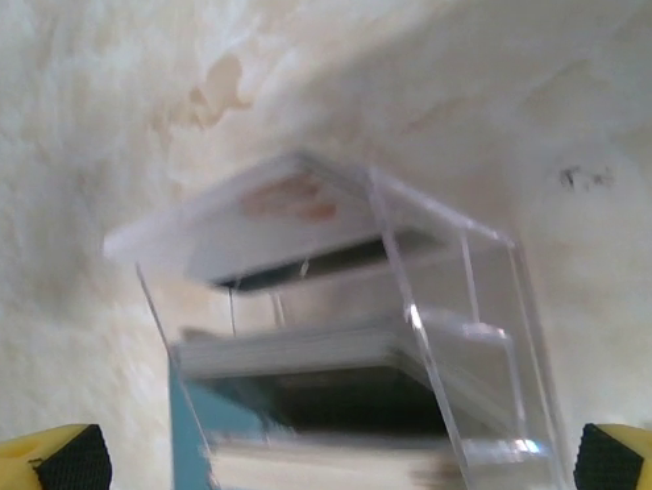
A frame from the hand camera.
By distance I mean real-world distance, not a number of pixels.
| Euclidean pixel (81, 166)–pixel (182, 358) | 222 mm |
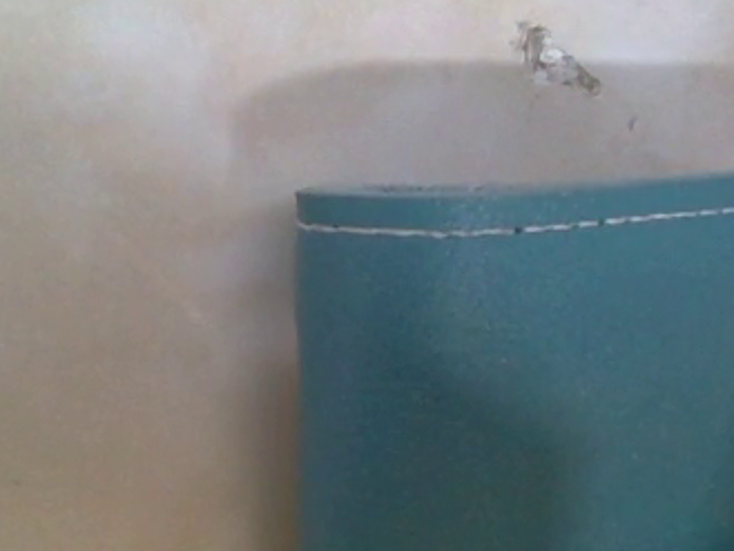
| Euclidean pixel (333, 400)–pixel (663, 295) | 35 mm |
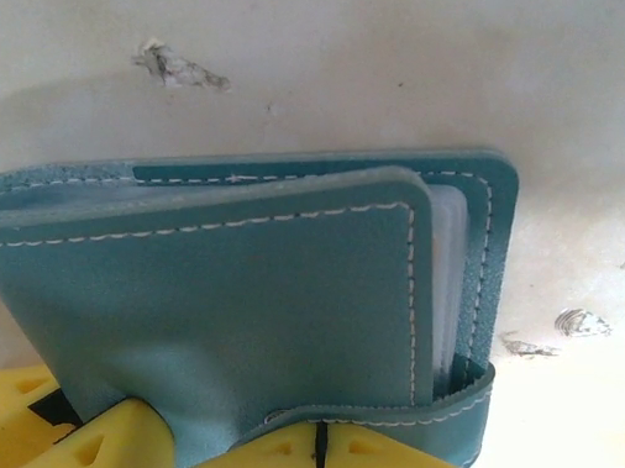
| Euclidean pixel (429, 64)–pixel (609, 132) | 28 mm |
